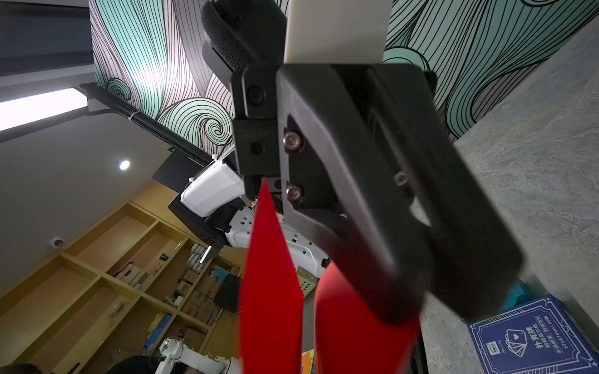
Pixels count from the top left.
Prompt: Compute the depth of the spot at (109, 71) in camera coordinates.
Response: About 26.0 inches.

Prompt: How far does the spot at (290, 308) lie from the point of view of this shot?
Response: About 2.5 inches.

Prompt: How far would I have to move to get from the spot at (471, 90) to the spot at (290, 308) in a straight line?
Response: About 23.7 inches.

